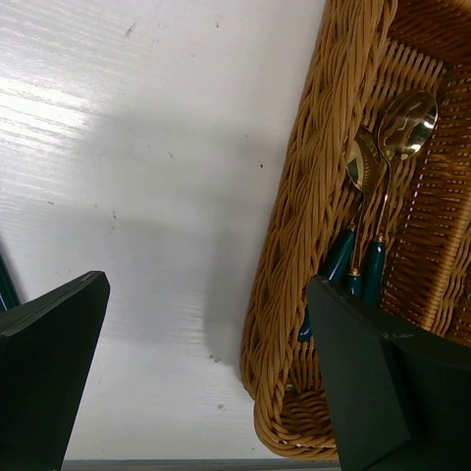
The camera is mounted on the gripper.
To keep the dark green handle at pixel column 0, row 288 in view, which half of the photo should you cover, the right or left? right
After a top-bottom mirror of this image, would the part of the brown wicker tray at pixel column 458, row 279 sit in the left or right half? right
If this photo were flipped top-to-bottom, on which side of centre would the brown wicker tray at pixel column 458, row 279 be: left or right? right
